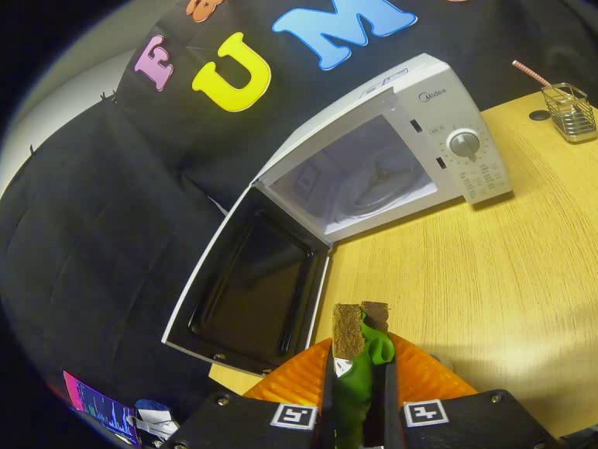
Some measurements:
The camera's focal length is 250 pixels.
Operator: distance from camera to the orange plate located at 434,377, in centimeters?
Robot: 7.4 cm
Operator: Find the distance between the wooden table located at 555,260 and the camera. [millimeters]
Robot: 182 mm
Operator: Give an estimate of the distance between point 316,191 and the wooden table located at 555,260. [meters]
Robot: 0.485 m
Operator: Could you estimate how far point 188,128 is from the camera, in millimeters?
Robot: 961 mm
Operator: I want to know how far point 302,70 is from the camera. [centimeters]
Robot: 66.8 cm
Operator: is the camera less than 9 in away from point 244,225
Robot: no
